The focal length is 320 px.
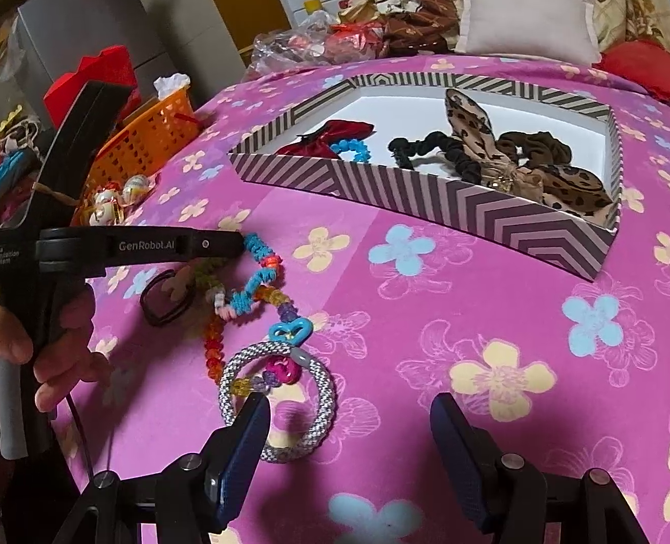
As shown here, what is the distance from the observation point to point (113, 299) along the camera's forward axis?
266mm

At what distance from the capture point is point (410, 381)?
12.8 centimetres

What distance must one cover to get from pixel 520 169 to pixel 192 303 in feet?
0.794

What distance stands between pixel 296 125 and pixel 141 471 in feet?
1.193

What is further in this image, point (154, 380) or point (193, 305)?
point (193, 305)

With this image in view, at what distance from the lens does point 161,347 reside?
19.3 cm

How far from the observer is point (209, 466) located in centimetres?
6.8

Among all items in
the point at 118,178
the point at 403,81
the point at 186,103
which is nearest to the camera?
the point at 403,81

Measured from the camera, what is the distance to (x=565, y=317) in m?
0.122

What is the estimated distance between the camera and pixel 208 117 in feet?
2.102

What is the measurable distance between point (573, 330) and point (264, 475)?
0.159 meters

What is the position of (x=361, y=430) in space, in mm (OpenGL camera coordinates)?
(11, -66, -119)

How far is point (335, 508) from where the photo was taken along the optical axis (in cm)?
9.9

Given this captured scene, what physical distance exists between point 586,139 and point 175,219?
1.437ft

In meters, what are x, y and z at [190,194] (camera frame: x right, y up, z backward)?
(-0.181, 0.103, -0.361)

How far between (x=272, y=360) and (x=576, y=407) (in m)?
0.147

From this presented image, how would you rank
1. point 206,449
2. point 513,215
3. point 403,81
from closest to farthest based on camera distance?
point 206,449 < point 513,215 < point 403,81

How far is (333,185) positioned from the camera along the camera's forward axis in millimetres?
226

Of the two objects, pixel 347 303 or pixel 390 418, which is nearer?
pixel 390 418

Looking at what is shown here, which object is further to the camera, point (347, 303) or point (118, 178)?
point (118, 178)

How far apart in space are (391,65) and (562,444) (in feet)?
2.234

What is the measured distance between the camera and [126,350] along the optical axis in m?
0.205

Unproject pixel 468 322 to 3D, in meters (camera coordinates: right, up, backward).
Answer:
(0.063, -0.022, -0.138)
